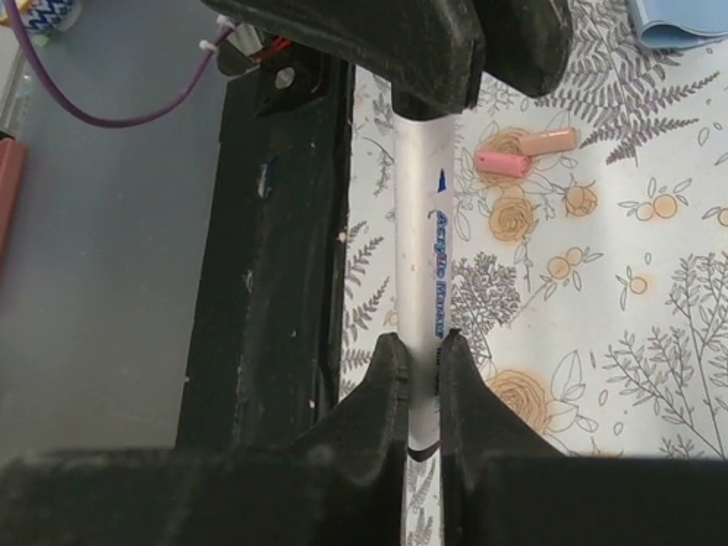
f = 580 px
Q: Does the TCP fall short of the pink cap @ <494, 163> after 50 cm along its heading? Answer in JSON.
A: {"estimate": false}
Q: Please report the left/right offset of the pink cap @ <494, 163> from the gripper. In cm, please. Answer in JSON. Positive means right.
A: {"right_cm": 3.6}
